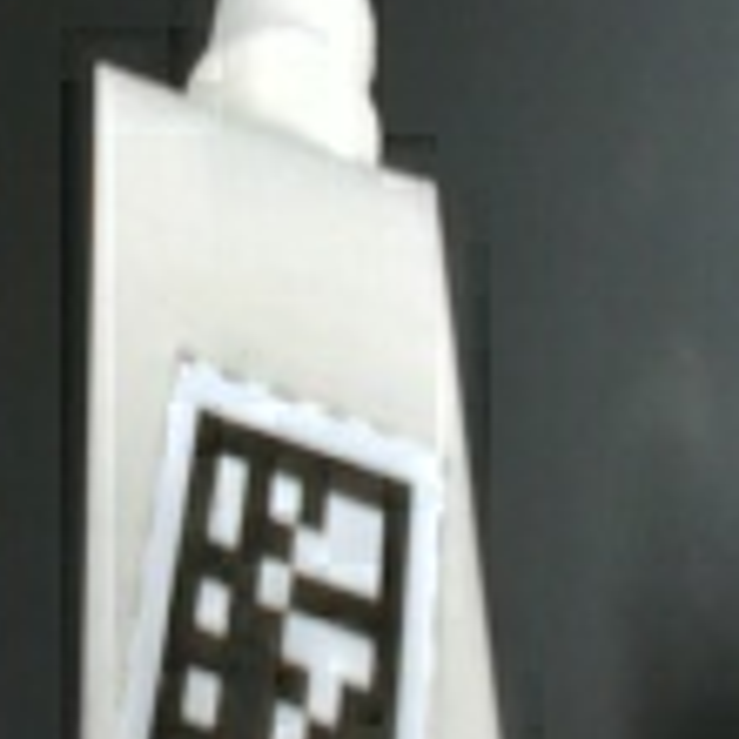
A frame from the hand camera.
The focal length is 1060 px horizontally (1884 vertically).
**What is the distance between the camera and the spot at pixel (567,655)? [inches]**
about 9.8 in

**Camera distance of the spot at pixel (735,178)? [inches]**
about 10.5 in

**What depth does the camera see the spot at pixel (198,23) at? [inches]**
about 9.7 in

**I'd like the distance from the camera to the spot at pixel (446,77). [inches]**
about 10.1 in

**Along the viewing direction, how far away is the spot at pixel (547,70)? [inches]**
about 10.3 in

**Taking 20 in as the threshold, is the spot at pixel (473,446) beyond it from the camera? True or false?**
false

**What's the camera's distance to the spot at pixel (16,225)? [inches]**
about 9.3 in

